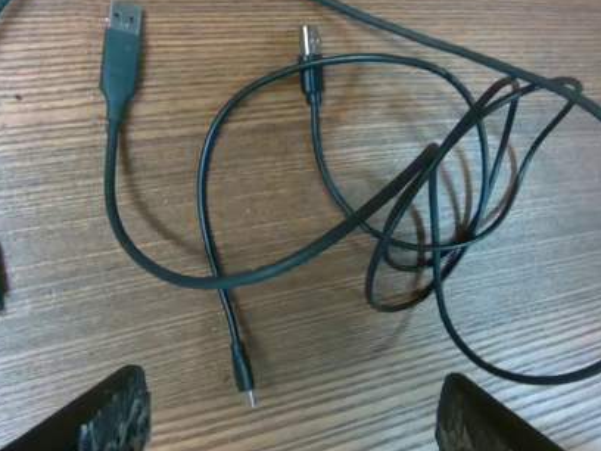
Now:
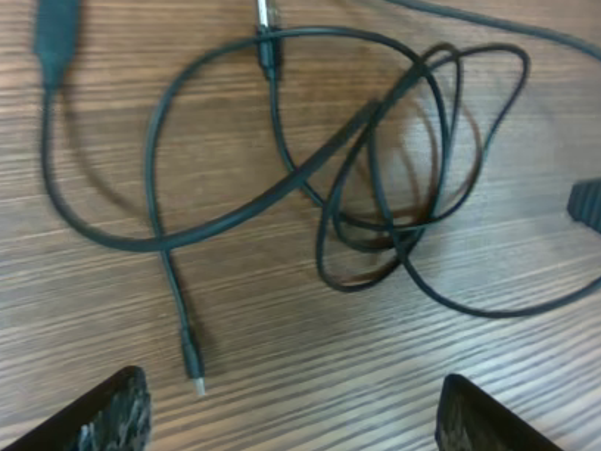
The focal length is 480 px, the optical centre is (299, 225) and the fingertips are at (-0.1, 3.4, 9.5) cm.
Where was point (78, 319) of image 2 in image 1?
[137, 331]
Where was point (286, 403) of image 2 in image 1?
[332, 417]
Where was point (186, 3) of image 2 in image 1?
[236, 38]
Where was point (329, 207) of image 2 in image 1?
[382, 243]
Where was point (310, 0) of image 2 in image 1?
[350, 30]
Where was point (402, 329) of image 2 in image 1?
[446, 346]
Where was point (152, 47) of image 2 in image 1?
[205, 79]
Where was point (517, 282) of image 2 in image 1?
[564, 300]
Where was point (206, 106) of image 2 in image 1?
[255, 132]
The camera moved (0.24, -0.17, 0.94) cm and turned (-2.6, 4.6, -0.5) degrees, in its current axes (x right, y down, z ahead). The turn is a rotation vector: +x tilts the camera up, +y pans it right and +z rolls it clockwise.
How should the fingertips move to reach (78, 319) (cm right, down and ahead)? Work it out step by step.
In image 1: (137, 331)
Lens distortion: small
Corrected for the turn = (137, 331) rotated by (2.6, -4.6, 0.5) degrees = (94, 310)
Disparity in x = 94 - 78 = 16 px
Pixels from centre = 94 - 299 = -205 px
Depth = (focal length · move right - pixels from centre · move ahead) / disparity = (480 · 0.24 - (-205) · 0.94) / 16 = (115.2 - (-192.7)) / 16 = 307.9 / 16 = 19.2 cm
Right of the camera = (x - centre x) · depth / focal length = (78 - 299) · 19.2 / 480 = -8.8 cm
Down from the camera = (y - centre y) · depth / focal length = (319 - 225) · 19.2 / 480 = 3.8 cm
From the fingertips = (right, down, depth) - fingertips = (-8.8, 3.8, 19.2) - (-0.1, 3.4, 9.5) = (-8.7, 0.4, 9.7) cm
Would the fingertips close on that exact spot? no
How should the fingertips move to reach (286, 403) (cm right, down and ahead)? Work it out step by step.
In image 1: (332, 417)
Lens distortion: small, but the shift is too small to rely on once the turn is undone
Estimated depth ≈ 24.1 cm
Right of the camera = (x - centre x) · depth / focal length = (286 - 299) · 24.1 / 480 = -0.7 cm
Down from the camera = (y - centre y) · depth / focal length = (403 - 225) · 24.1 / 480 = 8.9 cm
From the fingertips = (right, down, depth) - fingertips = (-0.7, 8.9, 24.1) - (-0.1, 3.4, 9.5) = (-0.6, 5.5, 14.6) cm
Would the fingertips close on that exact spot? no
